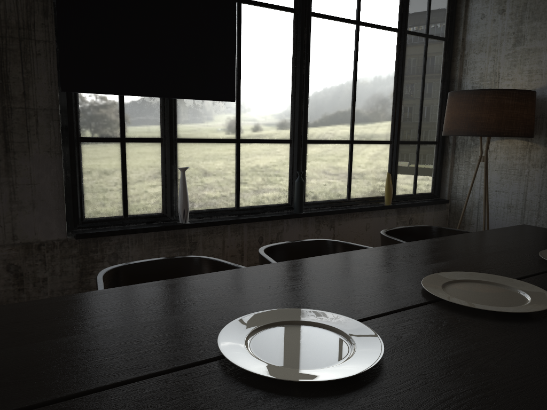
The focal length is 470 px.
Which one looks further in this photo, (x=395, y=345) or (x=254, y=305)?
(x=254, y=305)

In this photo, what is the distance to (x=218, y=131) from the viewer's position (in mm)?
3618

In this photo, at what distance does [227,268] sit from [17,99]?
1.61 metres

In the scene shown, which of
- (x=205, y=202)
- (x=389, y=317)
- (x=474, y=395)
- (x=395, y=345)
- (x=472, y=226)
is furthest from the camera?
(x=472, y=226)

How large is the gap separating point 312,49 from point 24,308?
3.07m

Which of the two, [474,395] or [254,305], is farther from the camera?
[254,305]

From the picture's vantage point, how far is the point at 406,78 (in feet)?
15.1

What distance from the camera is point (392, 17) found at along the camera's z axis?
438cm

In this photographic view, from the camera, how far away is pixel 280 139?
12.9 feet

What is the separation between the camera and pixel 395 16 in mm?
4390

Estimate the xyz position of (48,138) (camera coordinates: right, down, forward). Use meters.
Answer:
(-1.38, -0.50, 2.90)

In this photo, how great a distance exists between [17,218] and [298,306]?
6.47 ft

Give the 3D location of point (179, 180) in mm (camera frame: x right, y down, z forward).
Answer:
(-699, -297, 3511)

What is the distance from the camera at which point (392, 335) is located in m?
1.62

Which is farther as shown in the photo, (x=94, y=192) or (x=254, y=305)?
(x=94, y=192)

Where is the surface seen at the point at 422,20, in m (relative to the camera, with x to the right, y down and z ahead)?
(1.45, -1.94, 4.59)

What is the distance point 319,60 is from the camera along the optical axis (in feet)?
13.2

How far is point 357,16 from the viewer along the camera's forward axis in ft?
13.6

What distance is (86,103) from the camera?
308cm

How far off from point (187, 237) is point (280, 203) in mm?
918

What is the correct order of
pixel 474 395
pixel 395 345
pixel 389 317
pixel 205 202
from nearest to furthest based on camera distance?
pixel 474 395 < pixel 395 345 < pixel 389 317 < pixel 205 202

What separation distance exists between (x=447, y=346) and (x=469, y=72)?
4.03 meters

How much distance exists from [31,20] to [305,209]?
2438mm
